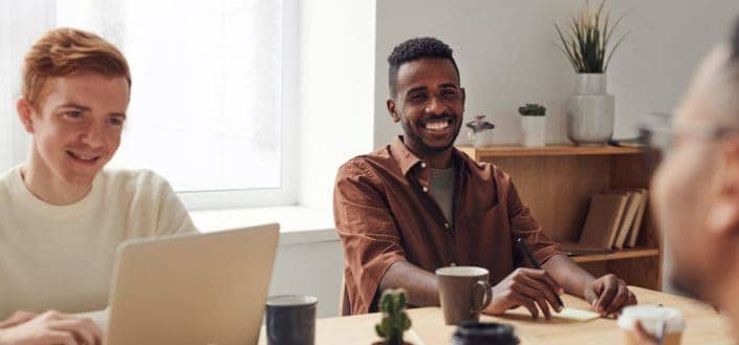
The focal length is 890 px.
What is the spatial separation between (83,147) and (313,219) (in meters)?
1.52

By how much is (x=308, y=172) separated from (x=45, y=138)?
5.90 feet

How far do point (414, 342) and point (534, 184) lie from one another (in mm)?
2087

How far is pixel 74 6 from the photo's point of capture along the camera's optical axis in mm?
3051

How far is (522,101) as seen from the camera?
357 centimetres

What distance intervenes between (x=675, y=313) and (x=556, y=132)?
7.20 feet

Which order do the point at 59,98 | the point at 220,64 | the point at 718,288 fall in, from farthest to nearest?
the point at 220,64 → the point at 59,98 → the point at 718,288

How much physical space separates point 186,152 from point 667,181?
2882 millimetres

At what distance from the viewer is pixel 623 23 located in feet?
12.3

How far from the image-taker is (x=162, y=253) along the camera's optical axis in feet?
4.35

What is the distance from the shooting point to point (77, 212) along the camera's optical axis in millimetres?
1898

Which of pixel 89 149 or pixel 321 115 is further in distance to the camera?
pixel 321 115

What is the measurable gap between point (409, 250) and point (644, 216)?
5.31 feet

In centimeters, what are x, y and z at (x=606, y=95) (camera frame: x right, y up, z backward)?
(93, 30, -349)

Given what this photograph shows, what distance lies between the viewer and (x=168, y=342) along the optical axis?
4.53ft

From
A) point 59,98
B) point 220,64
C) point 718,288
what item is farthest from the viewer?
point 220,64

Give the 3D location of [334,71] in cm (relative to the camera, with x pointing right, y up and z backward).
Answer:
(-13, 38, -338)

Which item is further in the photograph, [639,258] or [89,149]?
[639,258]

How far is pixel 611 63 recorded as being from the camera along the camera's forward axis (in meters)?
3.76

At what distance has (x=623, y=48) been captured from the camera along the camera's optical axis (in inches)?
149

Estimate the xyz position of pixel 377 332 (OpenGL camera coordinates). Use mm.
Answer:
(13, -250, -1387)

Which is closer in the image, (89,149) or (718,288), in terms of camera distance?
(718,288)

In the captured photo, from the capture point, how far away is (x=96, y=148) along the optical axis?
1.83 meters
